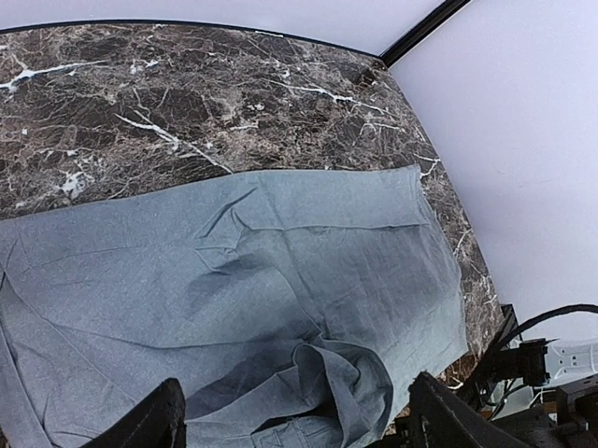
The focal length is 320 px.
- Please say if the rumpled grey shirt seen at (x=280, y=271) is on the left or right of the tool.
- Left.
- how far ahead along the gripper direction is the rumpled grey shirt seen at (x=280, y=271)
In centimeters, please.
- Approx. 22.4 centimeters.
